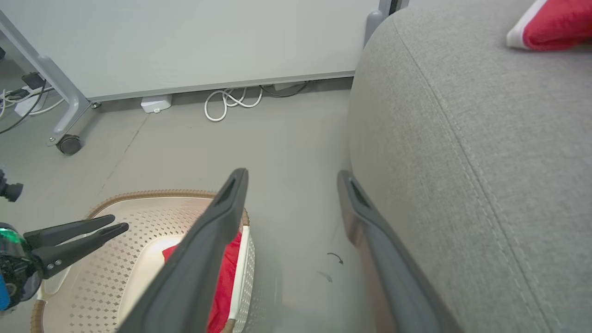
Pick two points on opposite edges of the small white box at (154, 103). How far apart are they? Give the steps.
Physical size ≈ 10.0 cm
Endpoints: (141, 105), (171, 102)
Apparent size = sqrt((171 - 141)^2 + (105 - 102)^2) = 30 px
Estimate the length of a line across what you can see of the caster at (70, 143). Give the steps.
Physical size ≈ 6.7 cm
Endpoints: (62, 152), (78, 136)
Apparent size = sqrt((78 - 62)^2 + (152 - 136)^2) = 23 px
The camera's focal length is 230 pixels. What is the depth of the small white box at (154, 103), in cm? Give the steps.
Depth = focal length * physical size / apparent size = 230 * 10.0 / 30 = 76.7 cm
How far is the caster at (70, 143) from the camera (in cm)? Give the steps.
Depth = focal length * physical size / apparent size = 230 * 6.7 / 23 = 67.0 cm
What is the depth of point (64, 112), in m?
0.859
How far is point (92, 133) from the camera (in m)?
0.754
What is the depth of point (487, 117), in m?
0.163
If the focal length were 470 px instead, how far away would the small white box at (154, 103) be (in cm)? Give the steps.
Depth = focal length * physical size / apparent size = 470 * 10.0 / 30 = 156.7 cm
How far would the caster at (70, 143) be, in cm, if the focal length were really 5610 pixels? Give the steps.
Depth = focal length * physical size / apparent size = 5610 * 6.7 / 23 = 1634.2 cm
